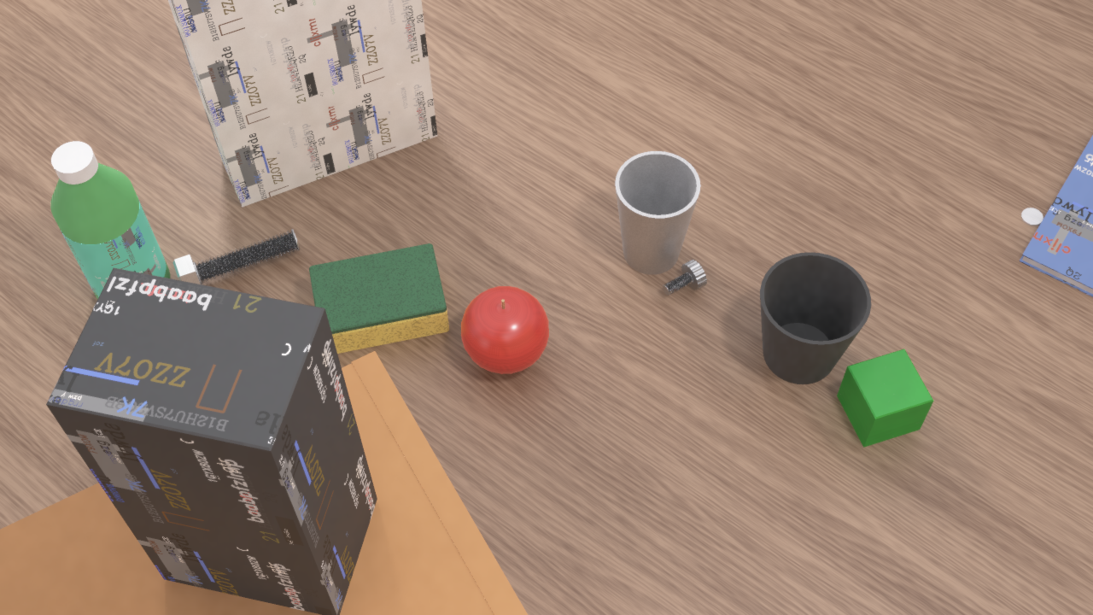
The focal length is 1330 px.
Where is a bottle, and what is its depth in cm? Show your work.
Location: (102, 218)
Edge pixels: (63, 234), (139, 201)
Apparent size = √((139 - 63)² + (234 - 201)²) = 83 px
Actual size ≈ 6.1 cm
Depth = focal length · actual size / apparent size = 1330 · 6.1 / 83 = 97.7 cm
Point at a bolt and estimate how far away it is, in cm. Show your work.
Location: (688, 278)
Edge pixels: (663, 290), (703, 270)
Apparent size = √((703 - 663)² + (290 - 270)²) = 45 px
Actual size ≈ 3.6 cm
Depth = focal length · actual size / apparent size = 1330 · 3.6 / 45 = 106.4 cm
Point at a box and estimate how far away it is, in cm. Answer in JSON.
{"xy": [222, 437], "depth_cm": 47.5}
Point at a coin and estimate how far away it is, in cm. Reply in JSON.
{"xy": [1031, 216], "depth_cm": 113.4}
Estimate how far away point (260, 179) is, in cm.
113.2
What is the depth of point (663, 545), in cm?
97.7
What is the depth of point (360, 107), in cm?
111.7
